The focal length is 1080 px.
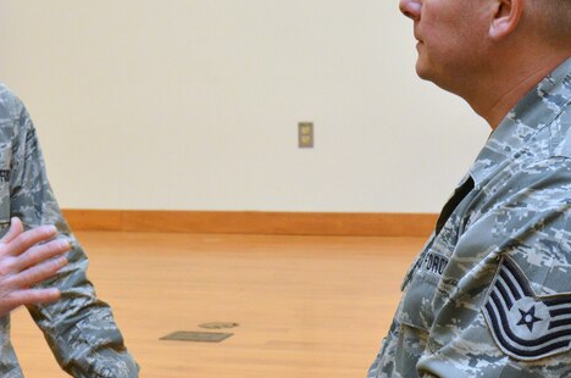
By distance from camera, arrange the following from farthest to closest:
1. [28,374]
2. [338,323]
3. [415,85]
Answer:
[415,85] > [338,323] > [28,374]

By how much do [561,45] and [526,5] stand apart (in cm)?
6

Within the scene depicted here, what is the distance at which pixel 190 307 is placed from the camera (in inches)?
143

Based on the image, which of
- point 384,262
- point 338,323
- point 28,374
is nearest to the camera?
point 28,374

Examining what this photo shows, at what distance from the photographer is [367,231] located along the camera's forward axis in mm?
5622

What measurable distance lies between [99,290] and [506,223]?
10.4 feet

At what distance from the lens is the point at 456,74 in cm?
116

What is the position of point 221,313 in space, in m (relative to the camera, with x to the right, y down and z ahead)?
(-0.21, 0.41, 3.53)

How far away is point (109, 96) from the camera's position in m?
5.96

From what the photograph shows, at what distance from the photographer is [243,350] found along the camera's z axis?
2.96 metres

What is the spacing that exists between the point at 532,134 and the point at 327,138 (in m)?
4.58

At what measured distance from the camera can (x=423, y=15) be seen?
1.16 metres

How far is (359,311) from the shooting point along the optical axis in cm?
354

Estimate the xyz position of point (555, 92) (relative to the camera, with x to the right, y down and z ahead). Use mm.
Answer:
(266, -96, 1095)

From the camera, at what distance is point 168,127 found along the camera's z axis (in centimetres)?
587

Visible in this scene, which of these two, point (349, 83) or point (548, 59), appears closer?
point (548, 59)

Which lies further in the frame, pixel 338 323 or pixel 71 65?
pixel 71 65

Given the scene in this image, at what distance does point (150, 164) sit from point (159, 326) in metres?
2.68

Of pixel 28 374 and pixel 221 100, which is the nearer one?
pixel 28 374

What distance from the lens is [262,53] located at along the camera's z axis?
5699mm

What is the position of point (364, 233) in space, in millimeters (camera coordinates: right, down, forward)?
(403, 230, 5632)

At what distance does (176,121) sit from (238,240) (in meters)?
0.81

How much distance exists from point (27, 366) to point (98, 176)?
3269 mm
